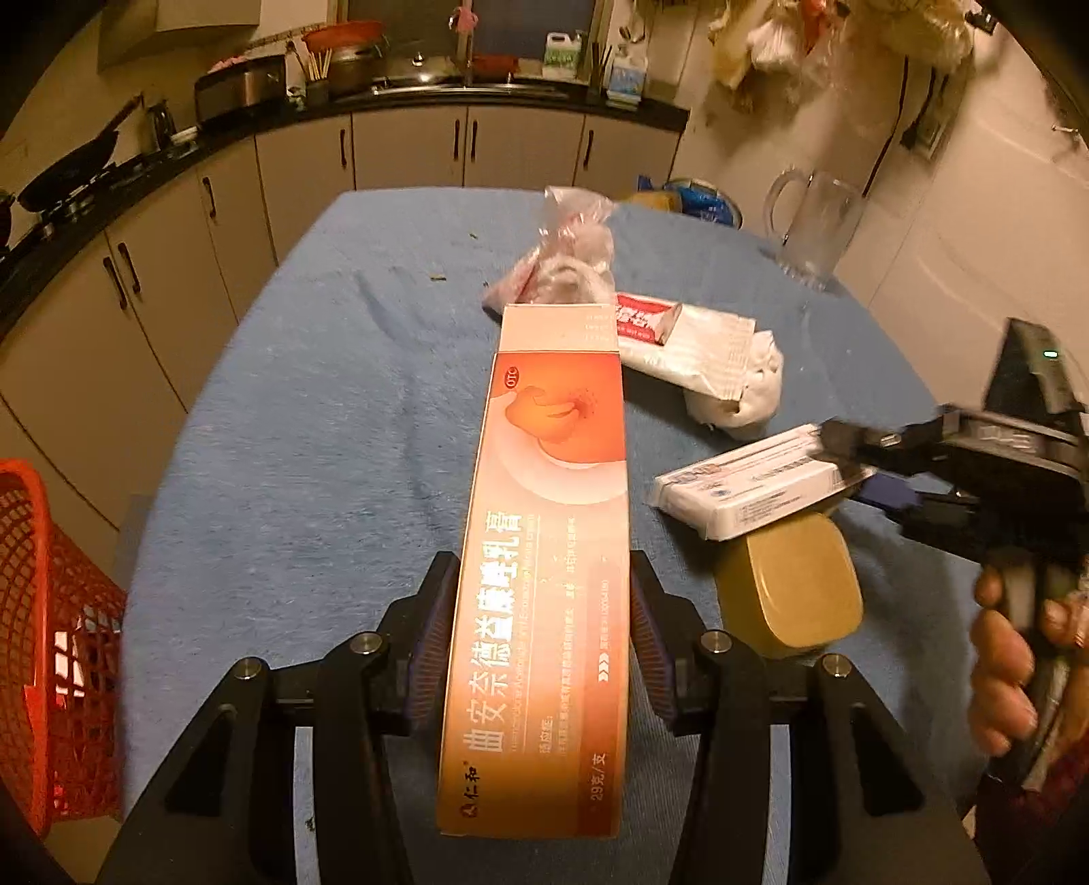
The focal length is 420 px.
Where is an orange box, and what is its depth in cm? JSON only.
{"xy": [535, 726], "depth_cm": 7.9}
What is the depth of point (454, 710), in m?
0.08
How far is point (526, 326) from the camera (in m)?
0.15
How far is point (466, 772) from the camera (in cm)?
7.1
